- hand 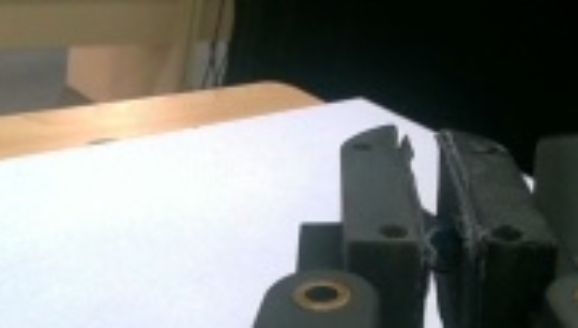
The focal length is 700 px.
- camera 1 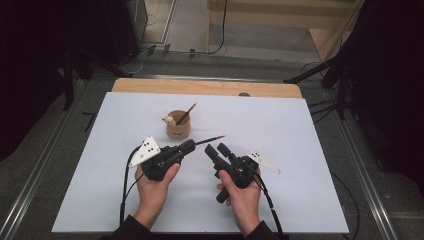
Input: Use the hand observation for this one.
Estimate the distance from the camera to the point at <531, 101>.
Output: 115.2 cm.
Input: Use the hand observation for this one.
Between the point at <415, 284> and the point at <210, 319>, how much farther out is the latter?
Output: 23.2 cm.
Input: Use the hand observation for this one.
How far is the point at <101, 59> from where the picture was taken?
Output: 224.9 cm.
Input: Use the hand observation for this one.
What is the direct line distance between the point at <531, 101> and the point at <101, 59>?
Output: 149.5 cm.
